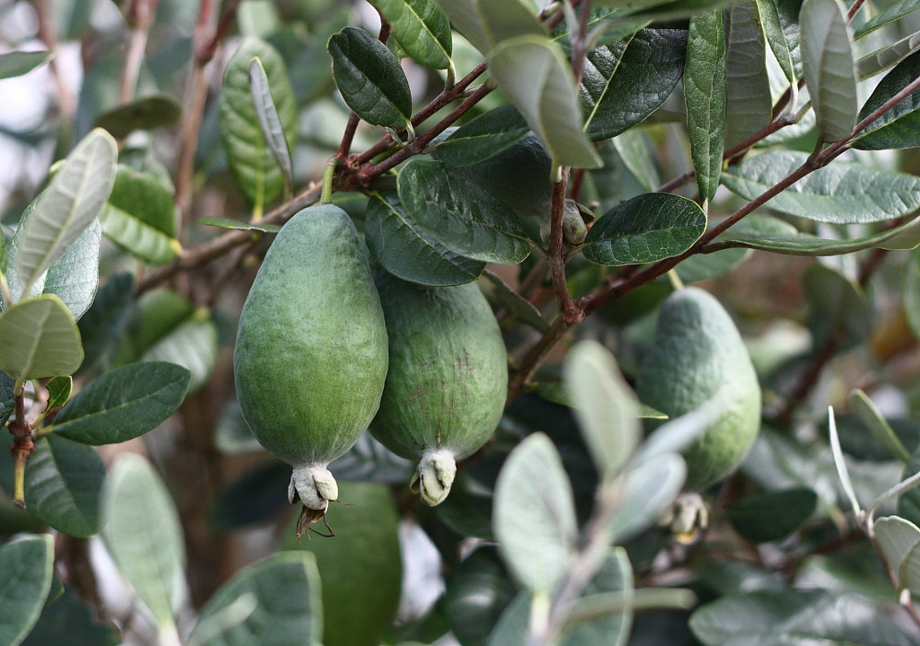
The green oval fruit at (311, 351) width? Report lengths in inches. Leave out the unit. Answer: 1.4
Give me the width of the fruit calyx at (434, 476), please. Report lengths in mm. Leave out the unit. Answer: 9
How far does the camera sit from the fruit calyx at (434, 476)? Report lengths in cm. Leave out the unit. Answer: 30.2
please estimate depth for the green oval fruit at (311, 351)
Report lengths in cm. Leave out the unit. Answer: 27.9
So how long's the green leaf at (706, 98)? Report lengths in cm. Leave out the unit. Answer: 4.6
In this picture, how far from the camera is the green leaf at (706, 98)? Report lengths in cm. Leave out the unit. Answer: 29.8
